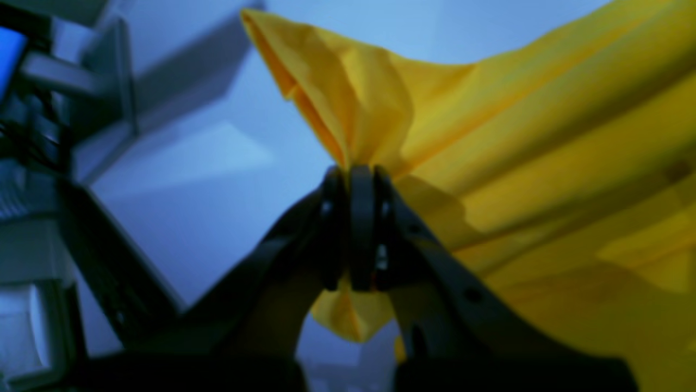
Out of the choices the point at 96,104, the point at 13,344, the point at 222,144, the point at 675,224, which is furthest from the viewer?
the point at 13,344

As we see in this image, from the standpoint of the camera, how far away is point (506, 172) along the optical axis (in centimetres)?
15.3

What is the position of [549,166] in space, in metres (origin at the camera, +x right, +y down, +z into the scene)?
(0.097, -0.016, 0.146)

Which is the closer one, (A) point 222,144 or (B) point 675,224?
(B) point 675,224

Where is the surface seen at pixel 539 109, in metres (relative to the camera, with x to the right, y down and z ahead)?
(0.091, -0.044, 0.144)

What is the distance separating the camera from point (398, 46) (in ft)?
0.74

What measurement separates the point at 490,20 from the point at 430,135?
95 millimetres

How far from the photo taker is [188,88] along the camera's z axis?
402mm

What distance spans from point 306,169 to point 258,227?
92 mm

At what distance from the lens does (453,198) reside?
0.536 feet

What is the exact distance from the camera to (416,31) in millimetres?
220

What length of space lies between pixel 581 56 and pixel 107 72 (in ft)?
2.30

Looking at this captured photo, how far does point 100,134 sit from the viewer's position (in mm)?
547

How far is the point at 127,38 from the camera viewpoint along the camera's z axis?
52.4cm

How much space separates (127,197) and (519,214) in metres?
0.59

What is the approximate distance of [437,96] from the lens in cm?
17.0

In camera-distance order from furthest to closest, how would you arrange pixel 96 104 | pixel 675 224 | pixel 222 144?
pixel 96 104 → pixel 222 144 → pixel 675 224

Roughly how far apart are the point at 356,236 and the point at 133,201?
53.7 cm

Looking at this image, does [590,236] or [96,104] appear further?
[96,104]

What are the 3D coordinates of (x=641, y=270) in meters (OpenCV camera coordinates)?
(0.133, 0.033, 0.134)

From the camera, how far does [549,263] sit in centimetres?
14.7

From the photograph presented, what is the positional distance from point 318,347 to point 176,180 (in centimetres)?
30.5

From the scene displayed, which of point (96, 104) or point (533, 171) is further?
point (96, 104)
